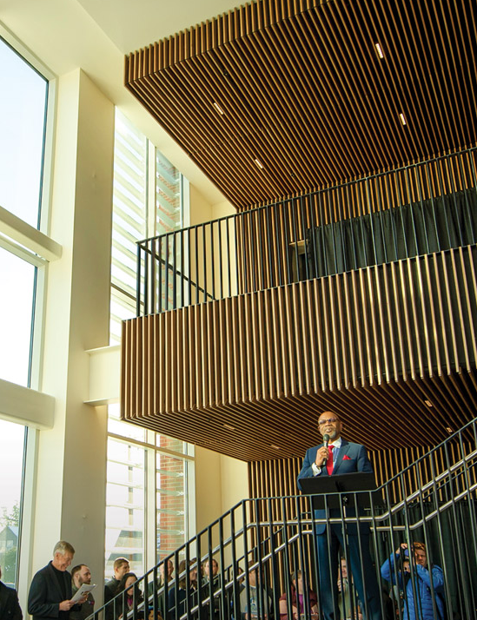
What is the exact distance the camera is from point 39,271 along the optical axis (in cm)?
959

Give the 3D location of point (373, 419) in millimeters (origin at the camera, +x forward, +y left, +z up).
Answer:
(8570, -1760, -1453)

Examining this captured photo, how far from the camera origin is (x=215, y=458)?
43.7 ft

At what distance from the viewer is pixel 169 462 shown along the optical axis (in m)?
11.7

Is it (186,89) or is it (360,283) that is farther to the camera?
(186,89)

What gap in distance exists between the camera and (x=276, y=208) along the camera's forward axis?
9.54 m

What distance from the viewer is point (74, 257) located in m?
9.61

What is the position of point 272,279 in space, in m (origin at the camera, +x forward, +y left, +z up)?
(8.57, -0.43, 0.37)

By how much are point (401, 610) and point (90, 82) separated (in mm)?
9595

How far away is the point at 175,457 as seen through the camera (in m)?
11.9

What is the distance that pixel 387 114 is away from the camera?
9451mm

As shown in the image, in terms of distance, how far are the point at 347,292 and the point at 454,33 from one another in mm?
3344

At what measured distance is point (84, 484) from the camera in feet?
29.0

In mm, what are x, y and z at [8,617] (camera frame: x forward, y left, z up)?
(6119, 2257, -3018)

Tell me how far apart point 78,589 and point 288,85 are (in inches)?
264

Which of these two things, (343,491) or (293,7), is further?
(293,7)

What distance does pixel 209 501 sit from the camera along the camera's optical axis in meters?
12.7

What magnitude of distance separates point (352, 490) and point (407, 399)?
356cm

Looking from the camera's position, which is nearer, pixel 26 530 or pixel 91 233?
pixel 26 530

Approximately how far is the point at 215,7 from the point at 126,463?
6.62 metres

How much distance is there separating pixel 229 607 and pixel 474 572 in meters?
2.68

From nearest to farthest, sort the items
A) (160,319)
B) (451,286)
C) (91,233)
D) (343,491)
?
(343,491)
(451,286)
(160,319)
(91,233)

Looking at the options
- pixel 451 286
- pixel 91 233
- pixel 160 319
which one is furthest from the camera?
pixel 91 233
